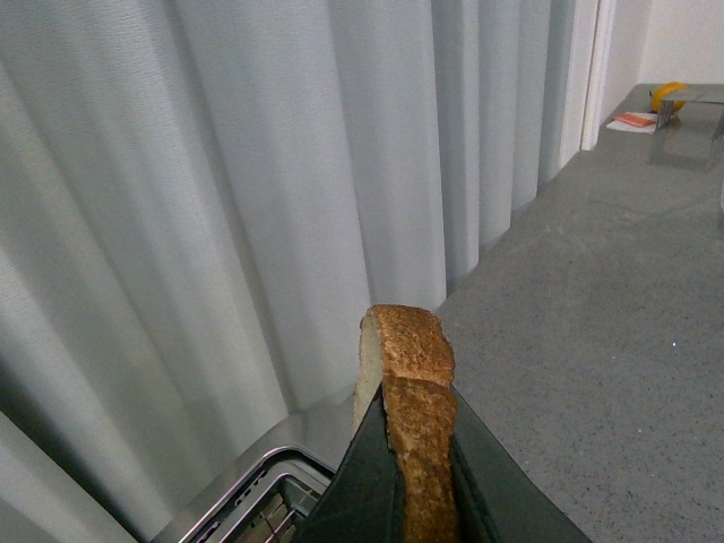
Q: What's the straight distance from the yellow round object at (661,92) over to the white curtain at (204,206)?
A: ~1.050 m
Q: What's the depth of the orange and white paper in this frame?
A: ~0.955 m
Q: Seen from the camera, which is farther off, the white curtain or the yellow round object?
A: The yellow round object
